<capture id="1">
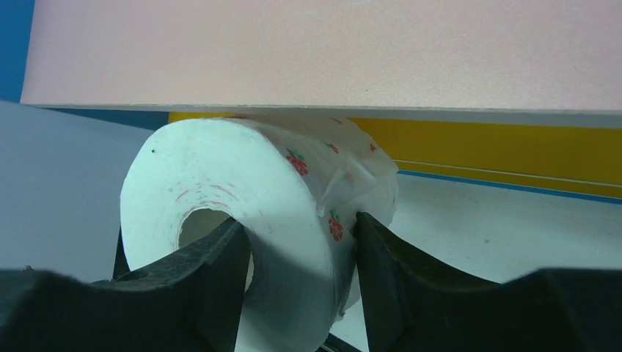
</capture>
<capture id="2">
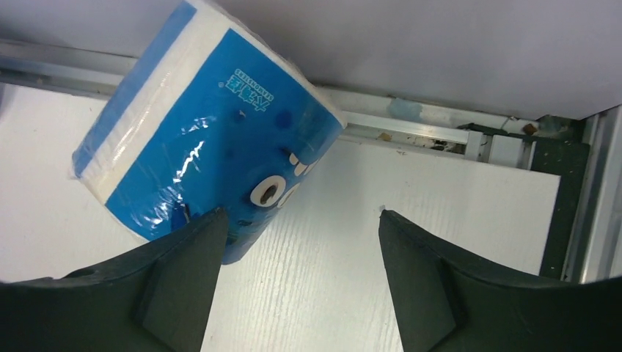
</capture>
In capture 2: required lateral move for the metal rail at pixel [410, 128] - right
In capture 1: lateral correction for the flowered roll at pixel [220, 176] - 3.0 cm to the left
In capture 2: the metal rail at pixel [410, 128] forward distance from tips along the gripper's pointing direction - 10.6 cm
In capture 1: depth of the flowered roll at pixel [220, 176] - 11.9 cm
